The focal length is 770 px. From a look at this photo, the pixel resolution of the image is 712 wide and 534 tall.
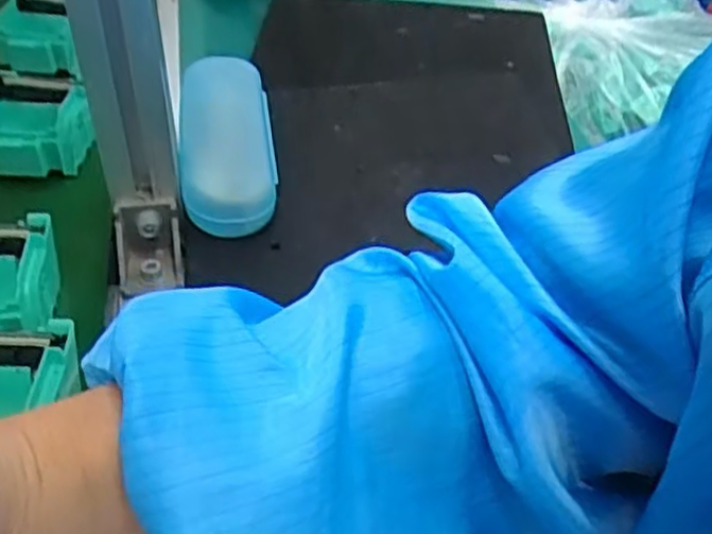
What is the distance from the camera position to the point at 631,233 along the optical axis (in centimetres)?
25.5

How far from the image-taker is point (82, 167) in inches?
20.88

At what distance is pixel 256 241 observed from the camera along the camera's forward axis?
1.479 ft

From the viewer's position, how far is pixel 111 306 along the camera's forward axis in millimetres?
443

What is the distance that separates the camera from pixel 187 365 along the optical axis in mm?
240

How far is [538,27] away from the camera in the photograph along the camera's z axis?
703 millimetres

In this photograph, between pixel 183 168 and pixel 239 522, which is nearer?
pixel 239 522

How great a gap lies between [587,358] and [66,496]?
0.17 meters

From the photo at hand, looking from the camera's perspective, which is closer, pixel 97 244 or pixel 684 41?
pixel 97 244

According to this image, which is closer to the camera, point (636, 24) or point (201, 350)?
point (201, 350)

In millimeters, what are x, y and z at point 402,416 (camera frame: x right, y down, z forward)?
(17, 54, 279)

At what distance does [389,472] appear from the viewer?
27.5cm

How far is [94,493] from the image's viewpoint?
0.22 metres

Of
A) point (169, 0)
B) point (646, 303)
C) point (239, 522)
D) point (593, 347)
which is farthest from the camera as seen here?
point (169, 0)

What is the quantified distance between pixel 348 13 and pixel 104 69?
1.228 feet

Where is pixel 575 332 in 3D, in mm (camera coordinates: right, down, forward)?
(76, 23, 273)

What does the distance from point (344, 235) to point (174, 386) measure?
25.2cm

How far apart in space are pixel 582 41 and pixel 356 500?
0.93 metres

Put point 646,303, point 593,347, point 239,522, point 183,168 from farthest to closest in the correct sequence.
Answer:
1. point 183,168
2. point 593,347
3. point 646,303
4. point 239,522

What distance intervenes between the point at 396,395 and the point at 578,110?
787 millimetres

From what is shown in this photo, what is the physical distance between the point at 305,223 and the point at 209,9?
1.112 feet

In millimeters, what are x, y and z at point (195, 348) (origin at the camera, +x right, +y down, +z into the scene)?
(-52, 26, 246)

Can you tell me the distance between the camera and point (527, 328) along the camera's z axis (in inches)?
10.70
